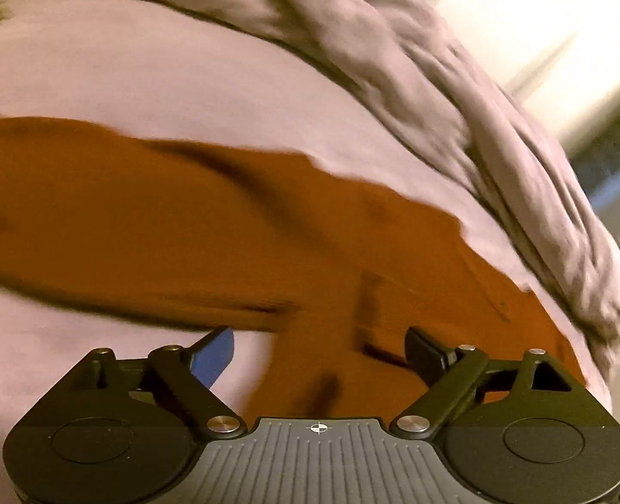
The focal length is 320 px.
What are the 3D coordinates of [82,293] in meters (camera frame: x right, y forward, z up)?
(-0.110, 0.126, -0.020)

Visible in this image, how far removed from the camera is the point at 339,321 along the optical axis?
0.653ft

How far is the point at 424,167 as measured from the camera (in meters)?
0.455

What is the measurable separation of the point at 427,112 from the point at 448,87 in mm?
72

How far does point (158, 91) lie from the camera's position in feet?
0.822

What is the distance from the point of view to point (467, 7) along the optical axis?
1301 millimetres

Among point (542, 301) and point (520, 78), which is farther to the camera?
point (520, 78)

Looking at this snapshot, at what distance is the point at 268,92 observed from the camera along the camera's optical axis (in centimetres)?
34.2

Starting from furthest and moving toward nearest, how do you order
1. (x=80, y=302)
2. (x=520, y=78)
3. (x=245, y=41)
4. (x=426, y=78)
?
1. (x=520, y=78)
2. (x=426, y=78)
3. (x=245, y=41)
4. (x=80, y=302)

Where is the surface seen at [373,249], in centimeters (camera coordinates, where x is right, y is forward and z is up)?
(5.1, 25.5, 0.2)

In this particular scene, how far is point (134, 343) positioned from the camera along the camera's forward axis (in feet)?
0.464

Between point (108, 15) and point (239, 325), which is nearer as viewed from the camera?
point (239, 325)

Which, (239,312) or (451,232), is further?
(451,232)

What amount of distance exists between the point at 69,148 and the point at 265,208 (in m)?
0.141

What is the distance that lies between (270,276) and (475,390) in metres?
0.136

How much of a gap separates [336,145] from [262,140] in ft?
0.327

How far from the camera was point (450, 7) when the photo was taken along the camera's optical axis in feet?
4.404

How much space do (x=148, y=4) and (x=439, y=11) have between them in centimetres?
178.9

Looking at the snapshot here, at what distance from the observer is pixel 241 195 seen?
0.209m

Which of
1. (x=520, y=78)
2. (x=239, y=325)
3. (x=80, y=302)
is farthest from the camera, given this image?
(x=520, y=78)

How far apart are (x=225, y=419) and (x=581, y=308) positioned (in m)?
0.683

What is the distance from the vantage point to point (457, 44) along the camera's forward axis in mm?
704

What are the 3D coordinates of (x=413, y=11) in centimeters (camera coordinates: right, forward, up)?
(24.9, 59.5, 58.9)
